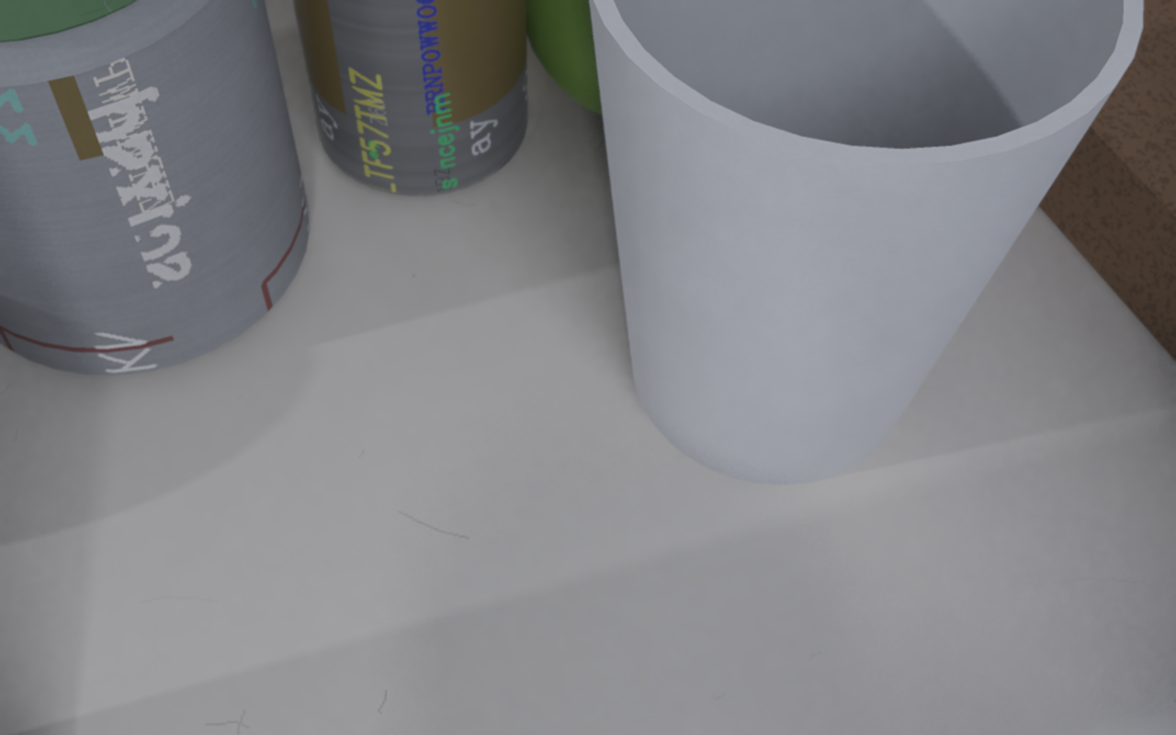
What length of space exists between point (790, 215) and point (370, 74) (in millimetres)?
128

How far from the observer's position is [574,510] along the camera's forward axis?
0.284 m

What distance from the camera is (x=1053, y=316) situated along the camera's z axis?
1.039 ft

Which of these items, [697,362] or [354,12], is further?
[354,12]

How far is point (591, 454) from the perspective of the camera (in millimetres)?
292

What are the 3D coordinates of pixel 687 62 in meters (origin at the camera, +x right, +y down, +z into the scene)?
(0.020, -0.060, 0.268)

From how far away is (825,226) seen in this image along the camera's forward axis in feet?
0.671

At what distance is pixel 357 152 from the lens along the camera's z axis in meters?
0.320

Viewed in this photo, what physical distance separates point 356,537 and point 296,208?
0.077m

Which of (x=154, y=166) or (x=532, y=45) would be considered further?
(x=532, y=45)

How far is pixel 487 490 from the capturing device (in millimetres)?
286

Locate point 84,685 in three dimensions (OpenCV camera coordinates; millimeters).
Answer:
(-96, 61, 259)

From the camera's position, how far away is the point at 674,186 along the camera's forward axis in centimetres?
21.5

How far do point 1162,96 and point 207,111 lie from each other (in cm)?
21.3

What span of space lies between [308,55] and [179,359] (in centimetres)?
7.5

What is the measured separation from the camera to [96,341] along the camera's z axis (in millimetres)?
283

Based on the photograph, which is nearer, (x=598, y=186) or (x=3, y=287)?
(x=3, y=287)
